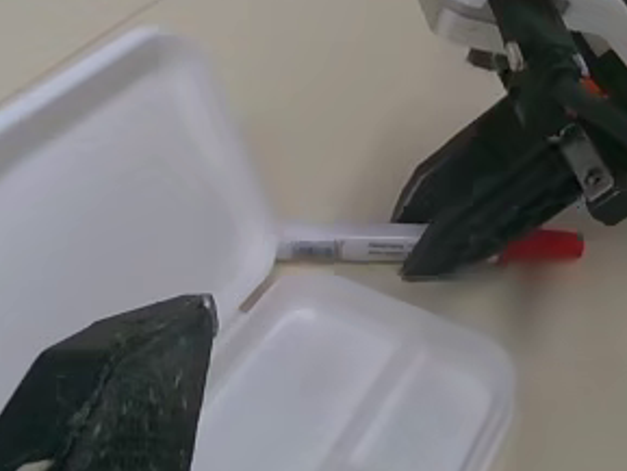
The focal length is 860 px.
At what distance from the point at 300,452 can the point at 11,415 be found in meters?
0.182

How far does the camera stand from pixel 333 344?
0.902ft

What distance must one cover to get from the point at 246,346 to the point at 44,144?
0.298ft

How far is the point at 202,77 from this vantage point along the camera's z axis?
26.1 centimetres

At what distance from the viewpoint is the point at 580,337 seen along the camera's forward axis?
27.9cm

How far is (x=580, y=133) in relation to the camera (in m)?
0.244

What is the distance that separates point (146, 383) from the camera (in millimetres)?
82

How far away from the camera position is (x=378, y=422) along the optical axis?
0.831 feet

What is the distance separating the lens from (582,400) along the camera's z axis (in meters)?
0.261

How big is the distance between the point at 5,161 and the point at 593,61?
6.26 inches

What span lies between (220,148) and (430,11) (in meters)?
0.081

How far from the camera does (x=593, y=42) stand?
233 millimetres

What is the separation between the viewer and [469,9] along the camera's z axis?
0.720 feet

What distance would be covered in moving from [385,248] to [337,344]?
4.3 cm

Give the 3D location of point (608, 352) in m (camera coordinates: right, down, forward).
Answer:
(0.098, 0.039, 0.275)

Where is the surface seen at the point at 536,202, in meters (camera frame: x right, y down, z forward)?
(0.070, -0.010, 0.262)

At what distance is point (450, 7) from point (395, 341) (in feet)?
0.355

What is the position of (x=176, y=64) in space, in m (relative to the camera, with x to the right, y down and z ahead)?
(-0.038, -0.049, 0.253)
